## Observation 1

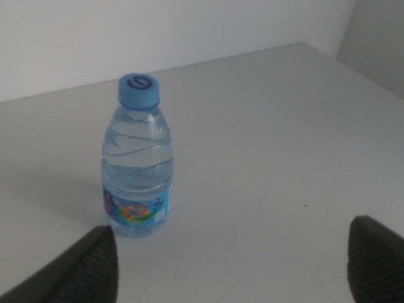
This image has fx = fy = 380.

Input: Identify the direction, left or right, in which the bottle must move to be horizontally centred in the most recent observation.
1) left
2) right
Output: 2
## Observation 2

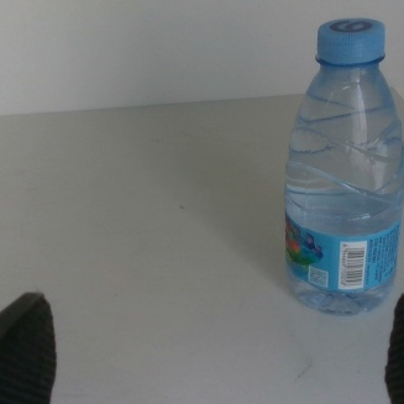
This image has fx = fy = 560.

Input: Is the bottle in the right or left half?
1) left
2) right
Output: 2
